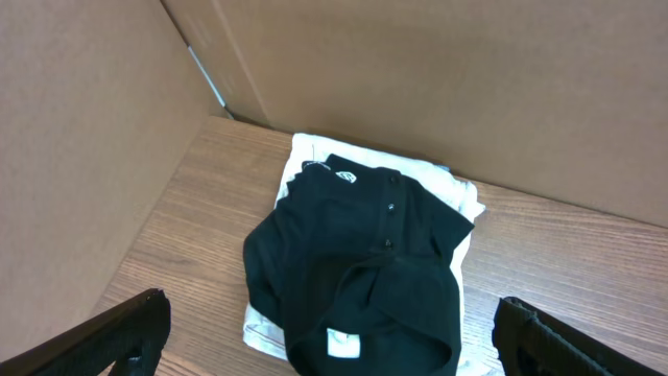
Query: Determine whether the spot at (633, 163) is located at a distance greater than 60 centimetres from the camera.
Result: nope
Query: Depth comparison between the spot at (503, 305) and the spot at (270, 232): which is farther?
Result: spot at (270, 232)
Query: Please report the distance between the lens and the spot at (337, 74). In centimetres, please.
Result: 42.5
